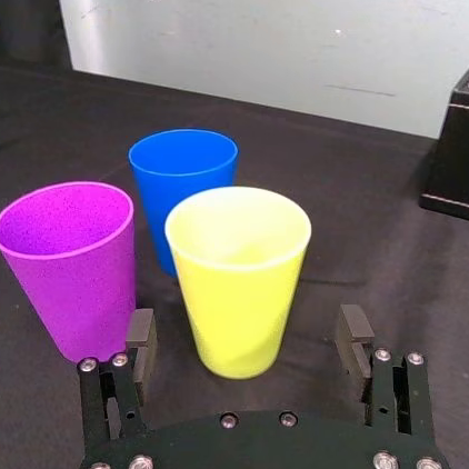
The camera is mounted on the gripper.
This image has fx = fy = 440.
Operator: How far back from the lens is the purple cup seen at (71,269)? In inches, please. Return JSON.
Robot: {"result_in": 7.2}
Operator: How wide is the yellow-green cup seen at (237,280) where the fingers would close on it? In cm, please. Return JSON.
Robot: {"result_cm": 5.3}
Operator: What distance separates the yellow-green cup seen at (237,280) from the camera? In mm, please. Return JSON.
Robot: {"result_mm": 167}
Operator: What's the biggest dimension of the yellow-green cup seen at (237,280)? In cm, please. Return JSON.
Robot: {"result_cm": 9.1}
